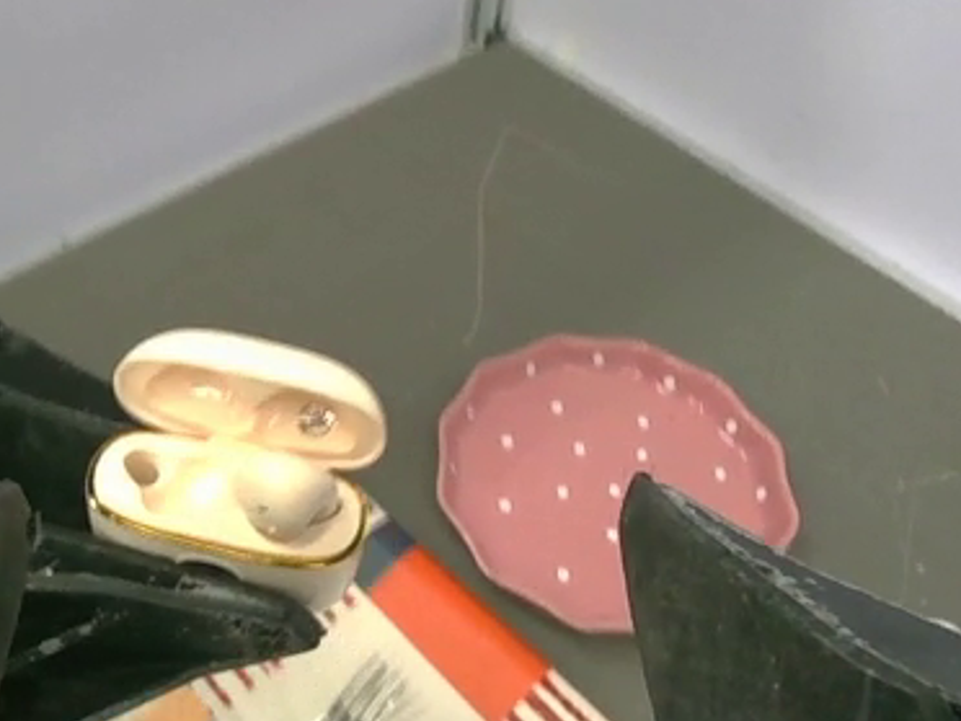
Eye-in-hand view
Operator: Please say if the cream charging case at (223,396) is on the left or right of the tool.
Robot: I'm going with left.
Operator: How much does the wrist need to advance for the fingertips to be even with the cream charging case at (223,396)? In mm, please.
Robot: 34 millimetres.
